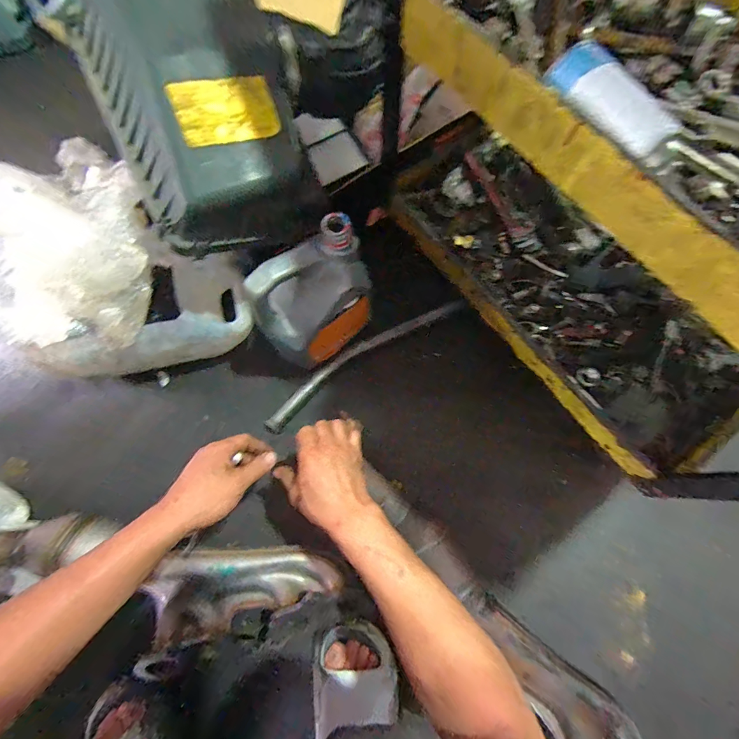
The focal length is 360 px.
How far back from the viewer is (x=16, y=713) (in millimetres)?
297

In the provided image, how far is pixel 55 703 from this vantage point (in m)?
0.470

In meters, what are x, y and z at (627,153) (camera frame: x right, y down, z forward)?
(0.232, -0.194, 0.324)

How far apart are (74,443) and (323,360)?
0.515 metres

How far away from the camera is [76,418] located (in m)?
0.709

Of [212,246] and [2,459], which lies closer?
[212,246]

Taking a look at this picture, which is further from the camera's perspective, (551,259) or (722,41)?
(551,259)

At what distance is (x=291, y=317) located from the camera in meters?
0.570

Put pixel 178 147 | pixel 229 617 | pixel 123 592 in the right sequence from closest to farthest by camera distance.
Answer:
pixel 123 592
pixel 178 147
pixel 229 617

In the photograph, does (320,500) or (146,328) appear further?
(146,328)

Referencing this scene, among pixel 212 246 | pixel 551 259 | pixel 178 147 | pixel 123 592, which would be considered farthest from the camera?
pixel 551 259

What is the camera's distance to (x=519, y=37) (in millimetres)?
422

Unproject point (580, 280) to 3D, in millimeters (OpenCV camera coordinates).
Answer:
(389, -164, 665)

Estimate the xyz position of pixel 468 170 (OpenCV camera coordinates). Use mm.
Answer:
(201, -403, 730)

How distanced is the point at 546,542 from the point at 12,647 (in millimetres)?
715

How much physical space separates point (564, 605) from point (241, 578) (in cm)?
54.7

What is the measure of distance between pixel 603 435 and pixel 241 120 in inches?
26.00

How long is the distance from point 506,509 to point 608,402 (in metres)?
0.273

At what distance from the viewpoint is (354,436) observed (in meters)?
0.491

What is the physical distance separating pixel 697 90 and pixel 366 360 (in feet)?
1.879

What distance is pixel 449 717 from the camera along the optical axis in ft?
1.040

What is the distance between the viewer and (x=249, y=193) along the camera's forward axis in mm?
460

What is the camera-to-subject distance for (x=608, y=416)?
606mm
